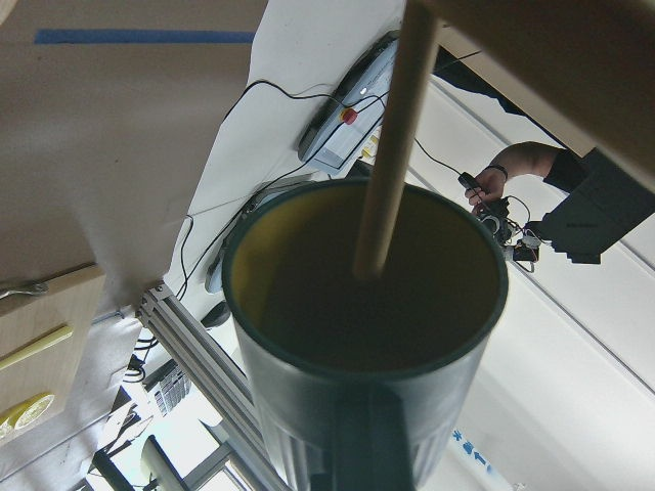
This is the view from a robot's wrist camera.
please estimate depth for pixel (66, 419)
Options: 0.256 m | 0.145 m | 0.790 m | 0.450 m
0.790 m
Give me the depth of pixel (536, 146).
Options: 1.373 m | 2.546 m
1.373 m
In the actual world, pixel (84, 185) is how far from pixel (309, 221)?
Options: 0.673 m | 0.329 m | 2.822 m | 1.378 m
0.329 m
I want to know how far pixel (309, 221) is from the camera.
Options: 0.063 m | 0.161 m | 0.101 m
0.161 m
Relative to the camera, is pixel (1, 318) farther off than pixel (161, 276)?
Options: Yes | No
No
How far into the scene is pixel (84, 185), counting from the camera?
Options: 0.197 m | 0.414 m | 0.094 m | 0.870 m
0.414 m
